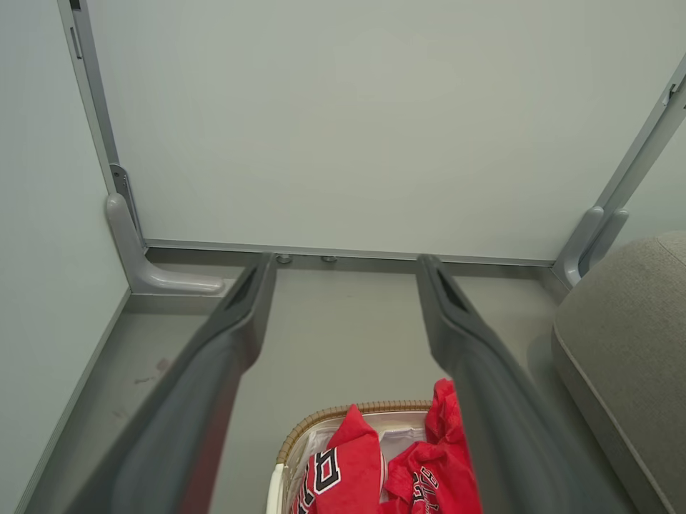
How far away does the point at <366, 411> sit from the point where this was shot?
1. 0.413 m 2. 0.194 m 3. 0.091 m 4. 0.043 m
1

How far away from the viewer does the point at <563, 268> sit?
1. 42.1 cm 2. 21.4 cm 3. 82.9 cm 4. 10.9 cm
3

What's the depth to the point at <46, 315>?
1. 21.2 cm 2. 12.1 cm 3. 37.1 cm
3

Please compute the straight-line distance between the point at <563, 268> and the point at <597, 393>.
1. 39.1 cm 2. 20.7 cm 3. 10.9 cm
1

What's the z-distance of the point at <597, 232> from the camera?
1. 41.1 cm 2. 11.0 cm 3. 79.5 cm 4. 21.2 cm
3

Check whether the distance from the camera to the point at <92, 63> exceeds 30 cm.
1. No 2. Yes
2

